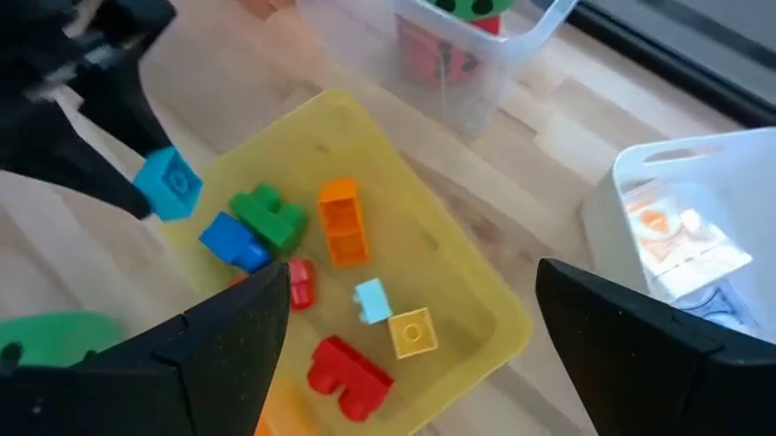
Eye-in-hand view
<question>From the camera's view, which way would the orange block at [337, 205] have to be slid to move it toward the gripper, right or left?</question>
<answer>Right</answer>
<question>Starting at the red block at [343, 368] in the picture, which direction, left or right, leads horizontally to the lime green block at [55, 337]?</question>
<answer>Left</answer>
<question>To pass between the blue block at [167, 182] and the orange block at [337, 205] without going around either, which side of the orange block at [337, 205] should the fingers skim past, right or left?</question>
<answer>Left</answer>
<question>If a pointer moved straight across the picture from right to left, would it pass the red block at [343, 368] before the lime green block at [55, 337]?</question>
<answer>Yes</answer>
